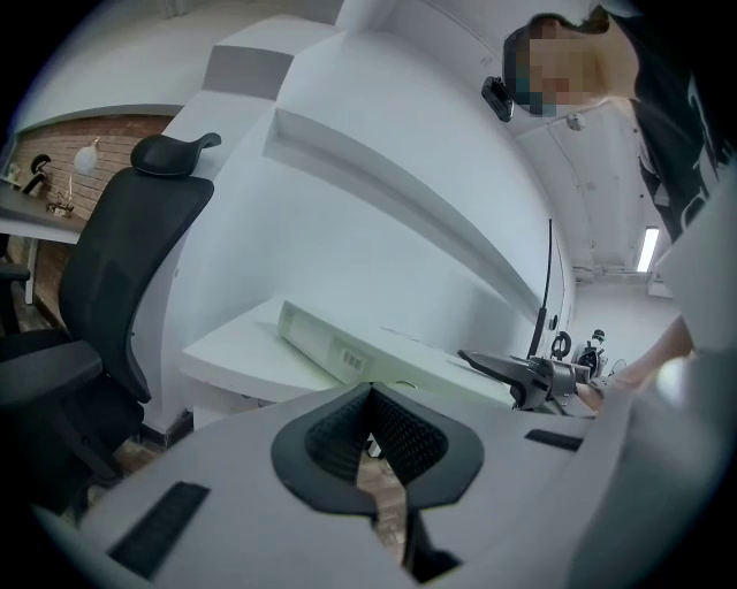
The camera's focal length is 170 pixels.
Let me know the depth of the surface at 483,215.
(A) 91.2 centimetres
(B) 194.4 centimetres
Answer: A
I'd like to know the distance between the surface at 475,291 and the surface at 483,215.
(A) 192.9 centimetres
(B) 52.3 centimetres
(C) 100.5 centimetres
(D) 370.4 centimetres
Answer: B
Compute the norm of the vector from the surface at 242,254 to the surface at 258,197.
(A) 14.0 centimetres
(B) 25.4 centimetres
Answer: B
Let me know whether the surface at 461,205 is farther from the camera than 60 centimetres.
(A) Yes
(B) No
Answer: A
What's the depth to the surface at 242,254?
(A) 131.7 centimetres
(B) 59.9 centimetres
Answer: B
